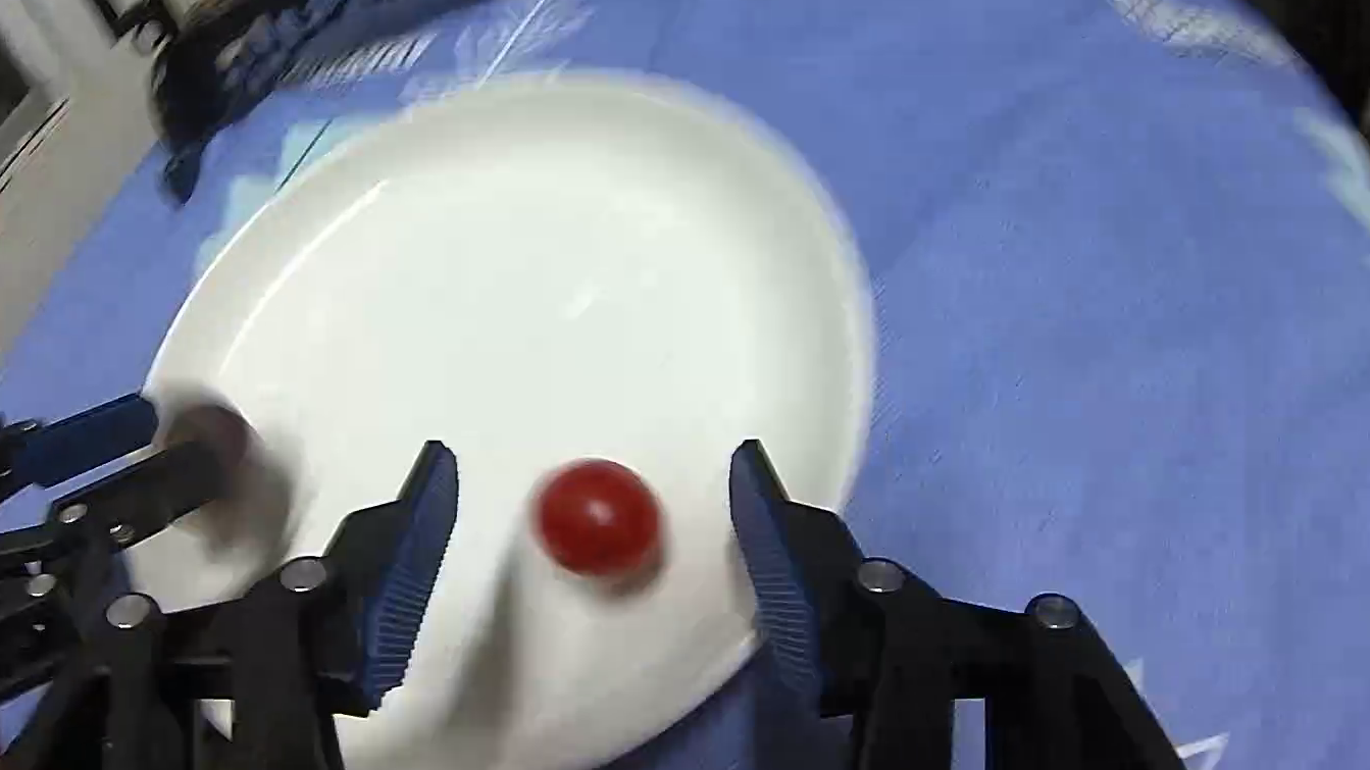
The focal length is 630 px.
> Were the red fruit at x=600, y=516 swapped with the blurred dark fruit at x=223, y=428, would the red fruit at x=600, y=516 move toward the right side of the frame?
No.
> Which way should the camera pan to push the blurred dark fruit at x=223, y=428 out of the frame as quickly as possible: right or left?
Right.
